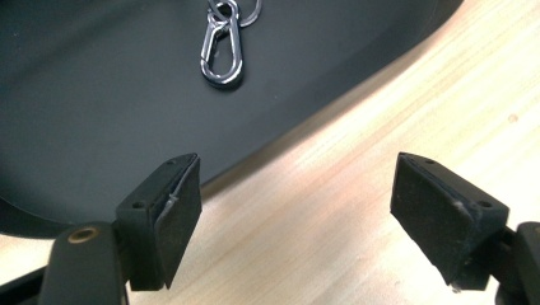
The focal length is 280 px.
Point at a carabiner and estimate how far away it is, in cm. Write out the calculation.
Position in the image: (226, 80)
Edges: (204, 43), (240, 43)
Size in the image = 240 - 204 = 36 px
Physical size: about 2.0 cm
Depth = focal length * physical size / size in the image = 280 * 2.0 / 36 = 15.6 cm
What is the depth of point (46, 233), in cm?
13.0
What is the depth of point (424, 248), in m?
0.08
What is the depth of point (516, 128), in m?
0.17
